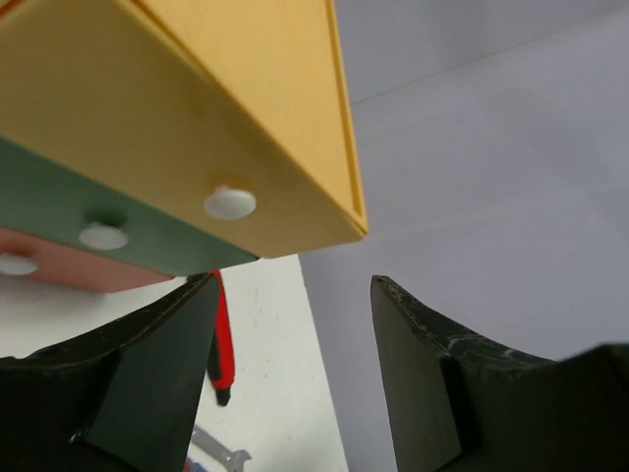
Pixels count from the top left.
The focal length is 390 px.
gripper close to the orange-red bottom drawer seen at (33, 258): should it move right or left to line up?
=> Left
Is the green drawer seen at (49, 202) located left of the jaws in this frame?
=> Yes
